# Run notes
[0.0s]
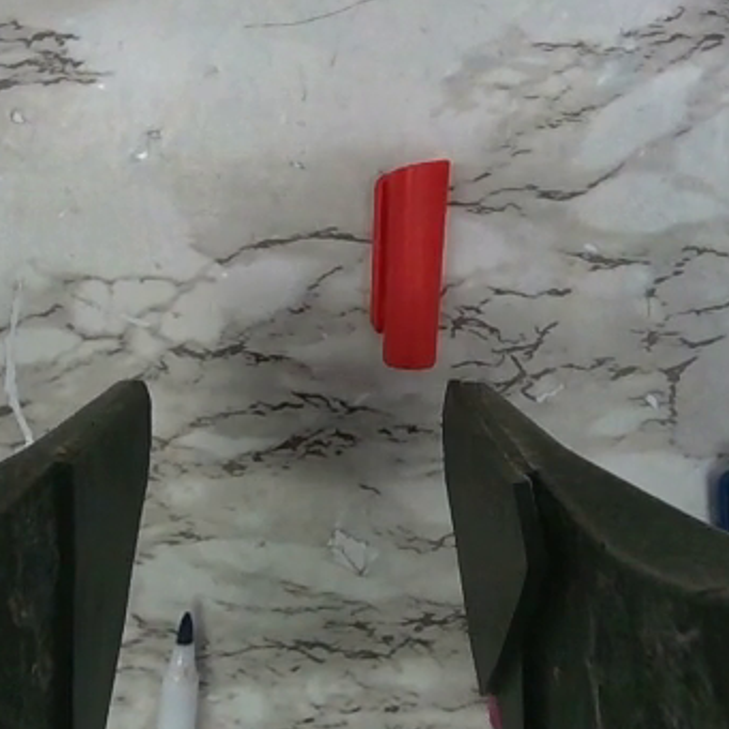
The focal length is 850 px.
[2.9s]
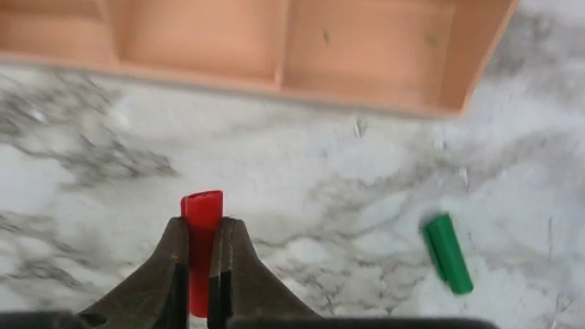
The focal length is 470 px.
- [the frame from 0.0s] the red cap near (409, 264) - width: 15 millimeters
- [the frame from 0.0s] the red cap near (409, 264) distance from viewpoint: 166 millimeters
